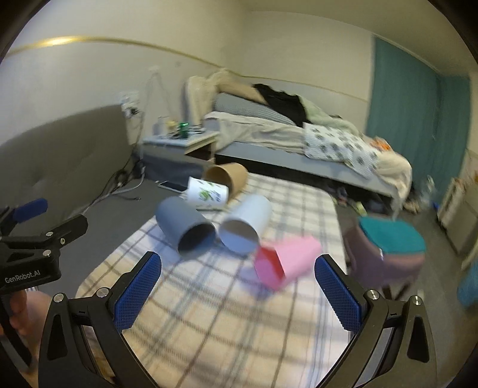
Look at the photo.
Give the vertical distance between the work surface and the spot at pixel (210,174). approximately 5.6 cm
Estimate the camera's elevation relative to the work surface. approximately 22.9 cm
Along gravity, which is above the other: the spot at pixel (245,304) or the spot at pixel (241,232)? the spot at pixel (241,232)
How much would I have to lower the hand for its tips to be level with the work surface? approximately 13.3 cm
